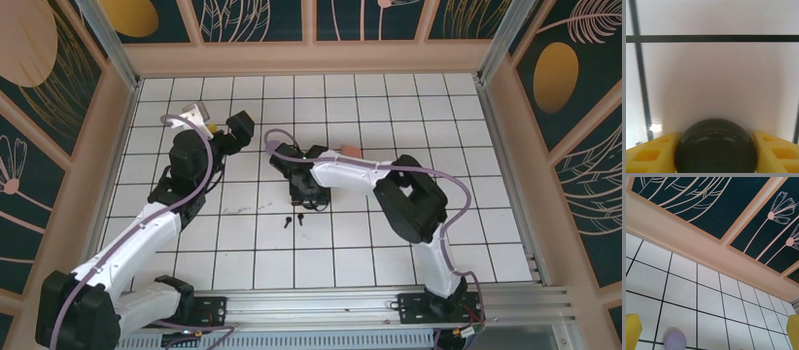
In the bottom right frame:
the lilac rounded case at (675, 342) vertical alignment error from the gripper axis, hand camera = down by 20.2 centimetres
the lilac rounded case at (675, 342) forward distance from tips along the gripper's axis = 13.5 centimetres
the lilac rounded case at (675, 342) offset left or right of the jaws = left by 7.8 centimetres
